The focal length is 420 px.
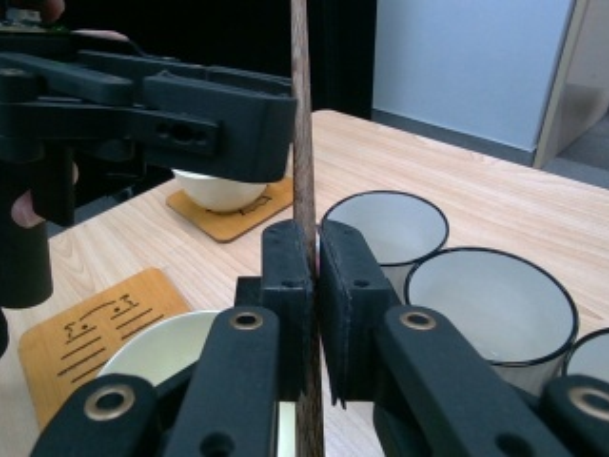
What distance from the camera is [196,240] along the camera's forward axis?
459 mm

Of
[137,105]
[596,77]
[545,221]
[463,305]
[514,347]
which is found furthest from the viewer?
[596,77]

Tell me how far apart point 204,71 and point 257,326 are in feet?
0.40

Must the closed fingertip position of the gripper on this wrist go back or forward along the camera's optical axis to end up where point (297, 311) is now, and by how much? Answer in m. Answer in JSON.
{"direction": "back", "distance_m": 0.037}

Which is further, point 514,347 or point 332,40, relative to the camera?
point 332,40

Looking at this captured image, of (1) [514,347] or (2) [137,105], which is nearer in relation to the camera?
(2) [137,105]

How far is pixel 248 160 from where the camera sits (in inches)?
4.30

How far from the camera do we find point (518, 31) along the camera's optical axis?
1390 mm

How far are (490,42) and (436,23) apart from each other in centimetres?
20.8

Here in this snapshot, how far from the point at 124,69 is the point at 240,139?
80 mm

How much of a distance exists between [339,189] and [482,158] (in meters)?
0.19

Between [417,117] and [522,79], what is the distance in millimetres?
445

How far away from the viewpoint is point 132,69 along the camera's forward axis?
153mm

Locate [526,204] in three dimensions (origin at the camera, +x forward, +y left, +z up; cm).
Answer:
(45.9, -23.5, 2.6)

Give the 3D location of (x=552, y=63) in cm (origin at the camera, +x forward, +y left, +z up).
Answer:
(137.8, -79.0, 52.7)

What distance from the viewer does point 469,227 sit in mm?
437

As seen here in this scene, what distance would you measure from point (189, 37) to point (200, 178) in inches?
36.50

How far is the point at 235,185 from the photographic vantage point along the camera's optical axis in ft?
1.45

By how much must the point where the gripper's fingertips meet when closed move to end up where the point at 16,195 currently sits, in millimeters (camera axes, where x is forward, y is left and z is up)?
(47, 118, 20)

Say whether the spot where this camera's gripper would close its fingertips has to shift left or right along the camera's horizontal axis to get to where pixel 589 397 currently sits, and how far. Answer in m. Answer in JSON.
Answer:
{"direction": "right", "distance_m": 0.037}

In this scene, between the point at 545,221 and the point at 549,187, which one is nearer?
the point at 545,221

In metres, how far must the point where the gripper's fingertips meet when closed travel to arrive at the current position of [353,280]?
0.04

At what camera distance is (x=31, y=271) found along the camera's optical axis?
0.18m

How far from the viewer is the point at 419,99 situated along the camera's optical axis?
1775 millimetres

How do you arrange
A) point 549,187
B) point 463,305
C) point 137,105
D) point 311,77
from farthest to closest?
1. point 311,77
2. point 549,187
3. point 463,305
4. point 137,105

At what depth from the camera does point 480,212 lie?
454mm

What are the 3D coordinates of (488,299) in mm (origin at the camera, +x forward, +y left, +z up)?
(274, -117, -46)
